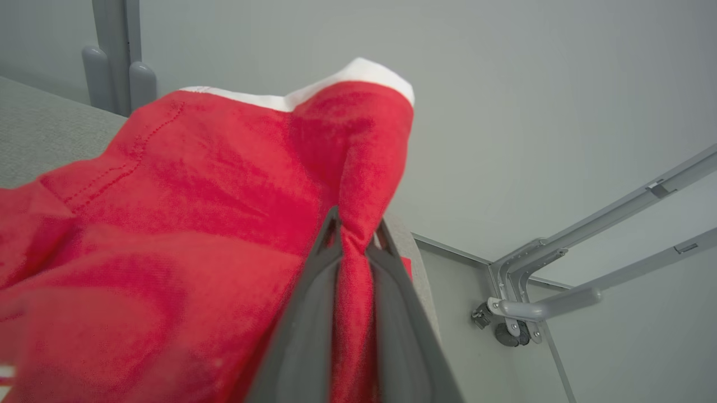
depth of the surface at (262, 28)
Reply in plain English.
Looking through the camera, the surface at (262, 28) is about 40.0 cm away.
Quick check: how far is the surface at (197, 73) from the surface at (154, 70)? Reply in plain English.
The distance from the surface at (197, 73) to the surface at (154, 70) is 7.0 cm.
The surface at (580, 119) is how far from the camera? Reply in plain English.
The distance from the camera to the surface at (580, 119) comes out to 51.7 cm.
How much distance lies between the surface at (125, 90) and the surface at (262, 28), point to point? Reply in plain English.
Measured point to point, the surface at (125, 90) and the surface at (262, 28) are 27.1 cm apart.
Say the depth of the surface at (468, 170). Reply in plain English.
From the look of it, the surface at (468, 170) is 61.2 cm from the camera.
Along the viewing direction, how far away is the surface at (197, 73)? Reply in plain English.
Looking through the camera, the surface at (197, 73) is about 44.9 cm away.
